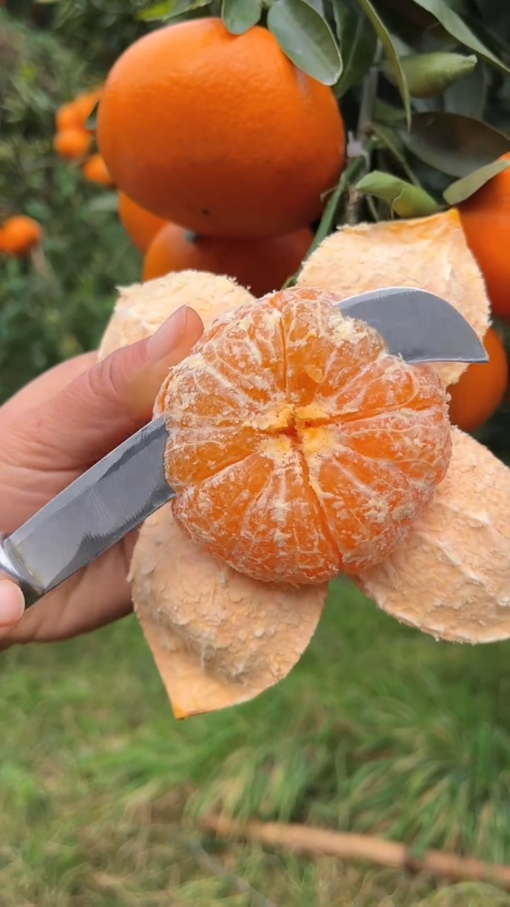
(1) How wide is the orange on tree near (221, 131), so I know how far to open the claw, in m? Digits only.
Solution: 0.074
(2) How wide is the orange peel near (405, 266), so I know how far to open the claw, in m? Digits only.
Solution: 0.044
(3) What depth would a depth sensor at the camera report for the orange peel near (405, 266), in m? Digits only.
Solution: 0.328
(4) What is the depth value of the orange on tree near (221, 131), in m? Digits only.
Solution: 0.337
